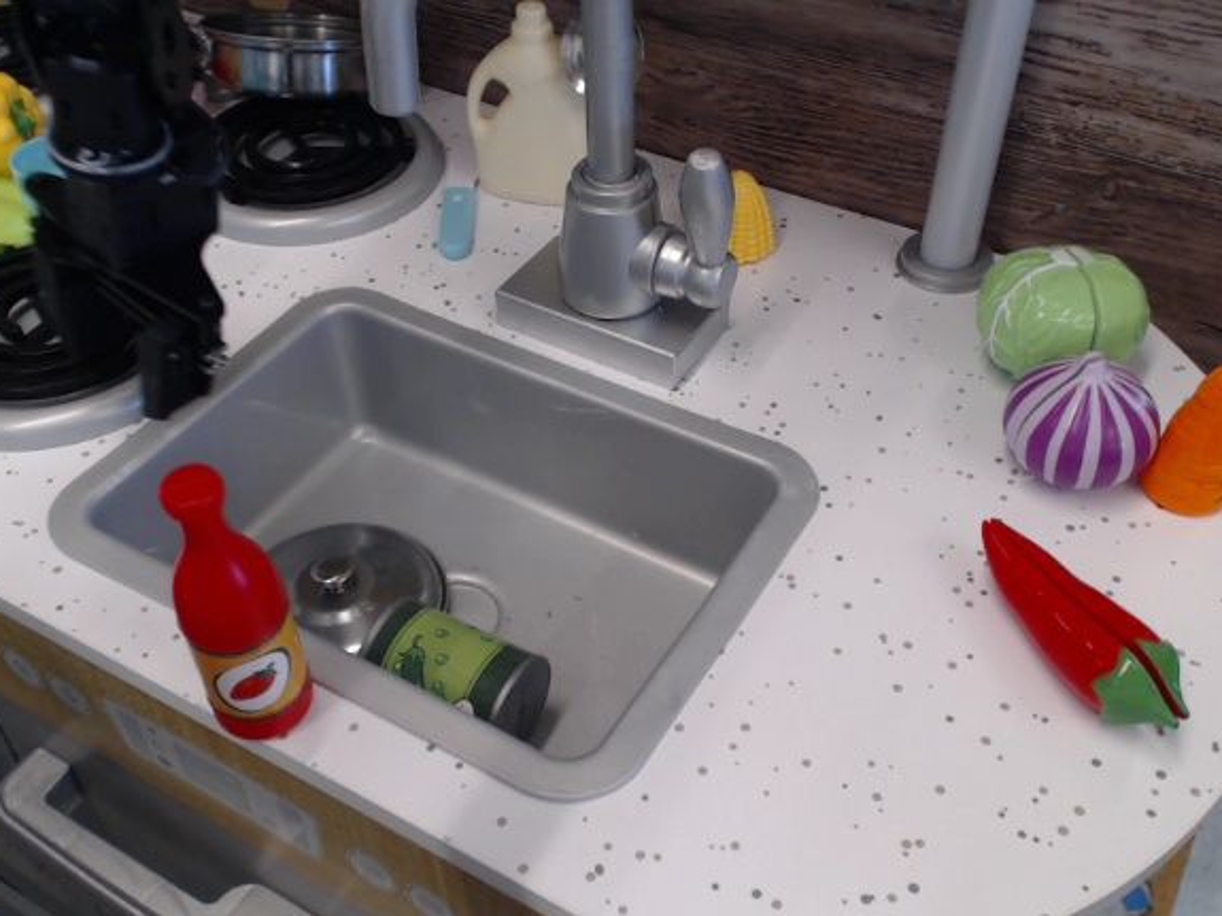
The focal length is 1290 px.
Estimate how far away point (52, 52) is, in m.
0.40
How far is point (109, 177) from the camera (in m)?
0.43
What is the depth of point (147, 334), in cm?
46.9
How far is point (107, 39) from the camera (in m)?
0.41
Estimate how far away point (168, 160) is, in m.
0.45
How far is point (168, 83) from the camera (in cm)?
41.8
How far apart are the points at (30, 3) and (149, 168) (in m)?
0.06
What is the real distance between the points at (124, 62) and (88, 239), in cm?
7.9
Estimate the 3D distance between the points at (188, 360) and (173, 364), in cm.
0.7
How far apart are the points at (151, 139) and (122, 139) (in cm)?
1.6
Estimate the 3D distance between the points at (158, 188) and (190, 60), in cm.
4.5
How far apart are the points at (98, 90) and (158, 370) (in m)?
0.11
